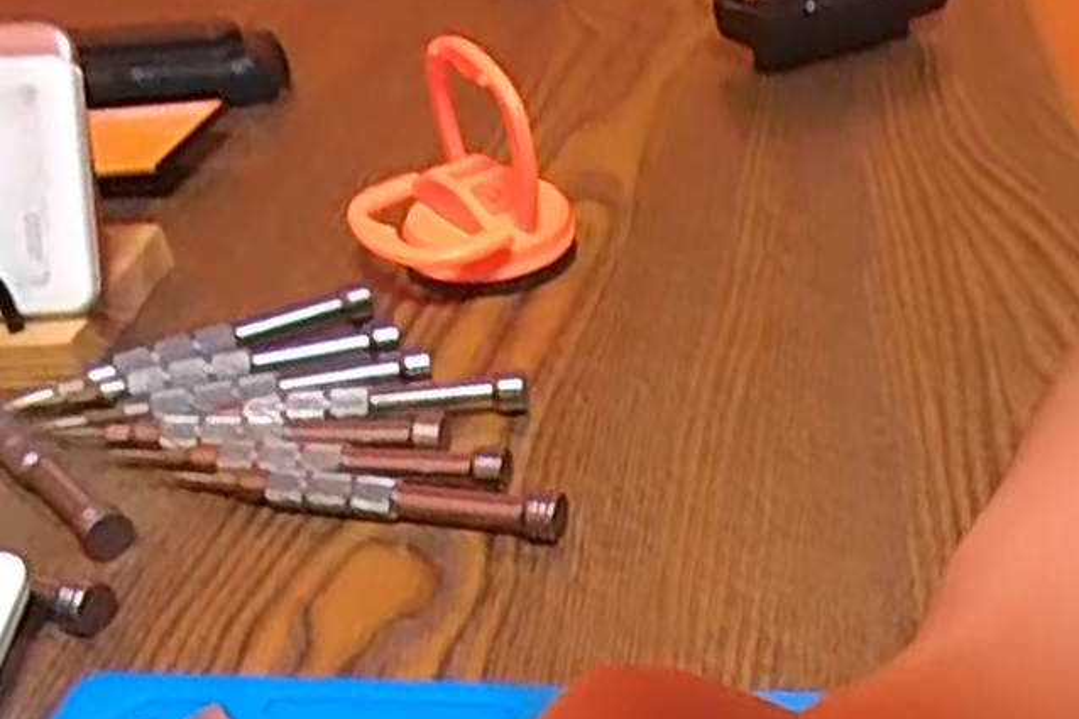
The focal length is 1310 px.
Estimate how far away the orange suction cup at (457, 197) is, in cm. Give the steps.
Edges: (482, 48), (376, 260)
True size ≈ 7.4 cm
Size in the image = sqrt((482 - 376)^2 + (260 - 48)^2) = 237 px
Distance from the camera = focal length * true size / size in the image = 1310 * 7.4 / 237 = 40.9 cm
